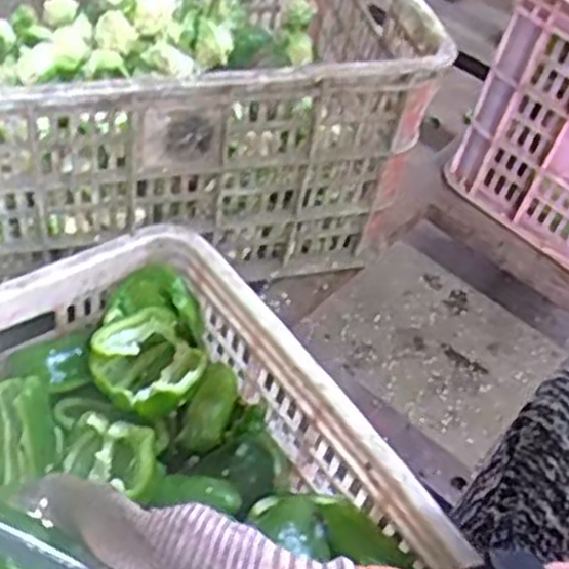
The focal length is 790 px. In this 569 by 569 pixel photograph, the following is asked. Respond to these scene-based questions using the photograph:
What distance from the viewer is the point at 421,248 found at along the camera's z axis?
113.1cm

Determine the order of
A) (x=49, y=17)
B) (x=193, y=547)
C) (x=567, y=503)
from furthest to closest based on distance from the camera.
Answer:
(x=49, y=17) → (x=567, y=503) → (x=193, y=547)

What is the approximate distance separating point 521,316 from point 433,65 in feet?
1.61

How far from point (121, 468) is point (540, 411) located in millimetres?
347

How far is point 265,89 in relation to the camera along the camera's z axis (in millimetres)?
687

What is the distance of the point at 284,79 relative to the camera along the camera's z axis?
675mm

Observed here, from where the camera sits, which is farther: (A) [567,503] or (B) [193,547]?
(A) [567,503]

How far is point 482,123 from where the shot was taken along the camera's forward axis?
3.110 feet

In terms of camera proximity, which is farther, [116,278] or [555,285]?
[555,285]

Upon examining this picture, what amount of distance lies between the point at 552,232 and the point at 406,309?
19.8 centimetres

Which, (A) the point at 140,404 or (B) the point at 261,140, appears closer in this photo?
(A) the point at 140,404

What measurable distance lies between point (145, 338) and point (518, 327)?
0.57 metres

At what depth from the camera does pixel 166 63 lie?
82.1cm

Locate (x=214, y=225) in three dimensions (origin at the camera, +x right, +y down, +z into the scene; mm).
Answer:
(-71, -60, 804)

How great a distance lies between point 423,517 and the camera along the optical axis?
556 millimetres

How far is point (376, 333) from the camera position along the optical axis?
101.2 centimetres

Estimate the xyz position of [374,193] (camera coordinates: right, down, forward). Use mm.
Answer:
(92, -94, 831)

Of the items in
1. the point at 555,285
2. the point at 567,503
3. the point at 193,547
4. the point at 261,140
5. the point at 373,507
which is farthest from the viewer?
the point at 555,285

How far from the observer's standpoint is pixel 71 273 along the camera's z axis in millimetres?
642

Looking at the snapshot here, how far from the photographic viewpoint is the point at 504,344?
102.7cm

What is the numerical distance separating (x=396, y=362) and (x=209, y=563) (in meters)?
0.72

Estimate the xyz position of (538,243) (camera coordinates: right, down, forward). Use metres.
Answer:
(0.302, -0.049, 0.974)

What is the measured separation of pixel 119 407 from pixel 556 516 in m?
0.36
